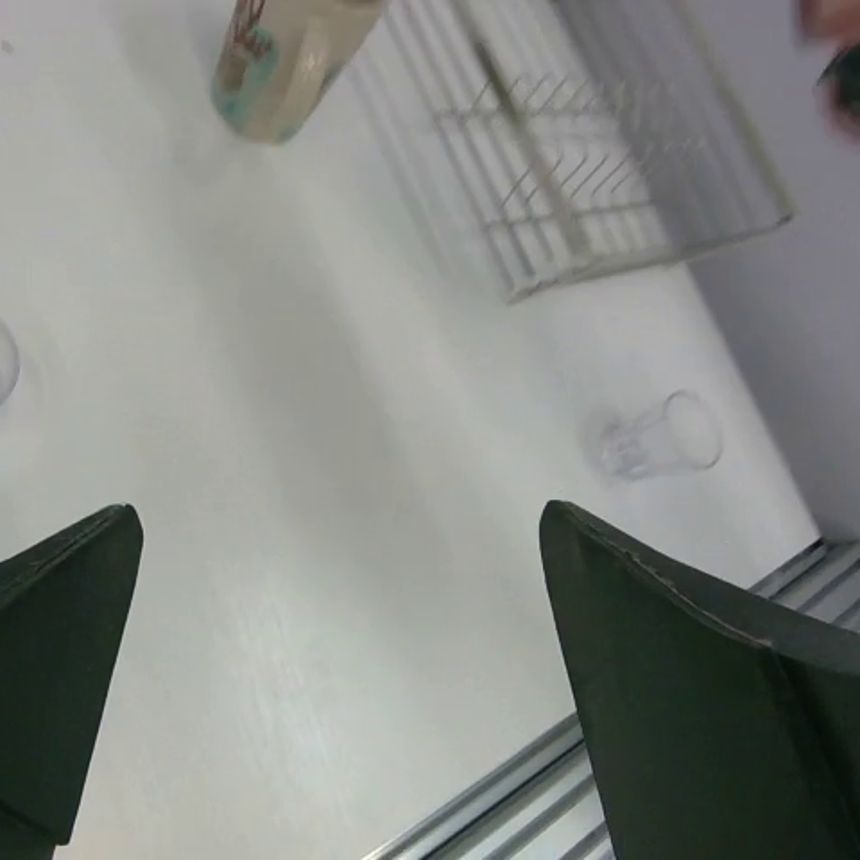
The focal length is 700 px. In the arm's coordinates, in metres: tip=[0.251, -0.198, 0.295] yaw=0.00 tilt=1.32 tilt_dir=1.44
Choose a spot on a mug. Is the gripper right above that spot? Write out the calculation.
Mug: pixel (285, 52)
Spot straight below the gripper: (116, 653)
Gap right in the image ~ 0.039 m
Gap up in the image ~ 0.352 m
Image right, in the arm's axes = (cos(yaw), sin(yaw)) = (cos(0.00), sin(0.00)) = (1.000, 0.000)
Image up, in the arm's axes = (-sin(yaw), cos(yaw)) = (0.000, 1.000)
Move = gap right * image right + gap up * image up = 0.039 * (1.000, 0.000) + 0.352 * (0.000, 1.000) = (0.039, 0.352) m
Target = tip + move = (0.251, -0.198) + (0.039, 0.352) = (0.290, 0.154) m
Distance to move = sqrt(0.039**2 + 0.352**2) = 0.354 m
Lined up (within 0.02 m)? 0.354 >= 0.02, so no
